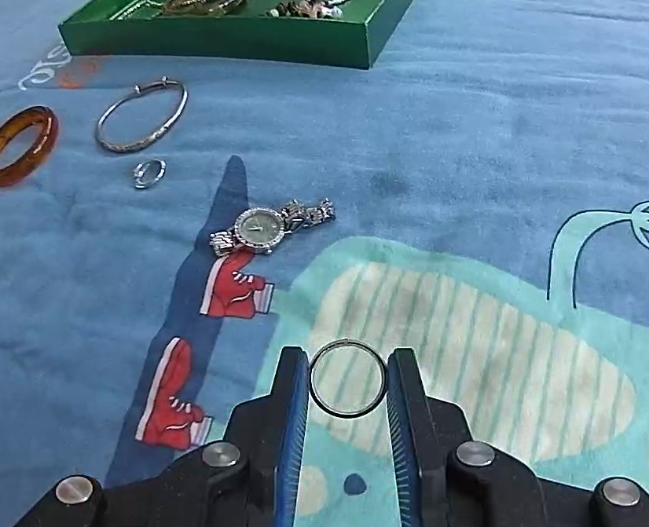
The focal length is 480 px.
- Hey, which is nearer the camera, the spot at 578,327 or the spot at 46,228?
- The spot at 578,327 is the nearer one.
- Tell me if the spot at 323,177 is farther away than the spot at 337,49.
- No
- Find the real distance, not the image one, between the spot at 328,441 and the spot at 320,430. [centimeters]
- Best guess: 0.6 centimetres.
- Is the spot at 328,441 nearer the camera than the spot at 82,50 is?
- Yes
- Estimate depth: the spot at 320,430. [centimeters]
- Maybe 17.7 centimetres.
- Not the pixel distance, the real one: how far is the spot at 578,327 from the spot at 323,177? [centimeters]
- Approximately 14.2 centimetres.
